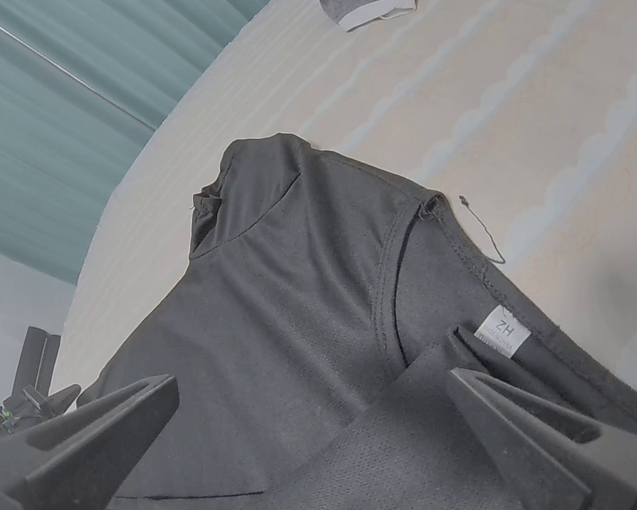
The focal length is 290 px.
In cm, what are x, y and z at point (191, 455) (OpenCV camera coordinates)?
(-9.9, 16.1, 19.8)

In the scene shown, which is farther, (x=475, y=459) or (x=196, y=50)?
(x=196, y=50)

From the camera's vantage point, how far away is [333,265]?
0.600ft

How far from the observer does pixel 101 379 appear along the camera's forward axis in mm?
352

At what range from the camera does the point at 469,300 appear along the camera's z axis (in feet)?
0.434

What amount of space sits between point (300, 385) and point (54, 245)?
2516 mm

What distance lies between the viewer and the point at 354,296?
0.553ft

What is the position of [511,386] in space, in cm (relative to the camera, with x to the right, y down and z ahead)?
(5.8, 4.0, 7.7)

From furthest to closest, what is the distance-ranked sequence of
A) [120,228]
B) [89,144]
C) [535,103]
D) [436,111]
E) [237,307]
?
[89,144]
[120,228]
[237,307]
[436,111]
[535,103]

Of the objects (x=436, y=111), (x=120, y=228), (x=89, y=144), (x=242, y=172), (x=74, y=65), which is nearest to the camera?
(x=436, y=111)

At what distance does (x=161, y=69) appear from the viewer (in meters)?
1.202

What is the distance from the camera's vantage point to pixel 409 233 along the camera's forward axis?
16.5cm

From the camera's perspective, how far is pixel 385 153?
208 mm

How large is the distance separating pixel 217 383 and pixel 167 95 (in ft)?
5.281

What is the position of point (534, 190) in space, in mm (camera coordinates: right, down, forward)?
(113, -32, 132)

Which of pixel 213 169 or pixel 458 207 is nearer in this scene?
pixel 458 207

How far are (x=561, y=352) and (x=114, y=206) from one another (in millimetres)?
1346

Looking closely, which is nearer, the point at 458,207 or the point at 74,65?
the point at 458,207

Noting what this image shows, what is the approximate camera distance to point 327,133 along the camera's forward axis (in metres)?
0.266

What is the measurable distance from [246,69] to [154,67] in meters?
1.061

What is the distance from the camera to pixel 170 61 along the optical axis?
3.904 feet

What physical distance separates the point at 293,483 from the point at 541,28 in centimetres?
33.9

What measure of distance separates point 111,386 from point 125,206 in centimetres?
69.2
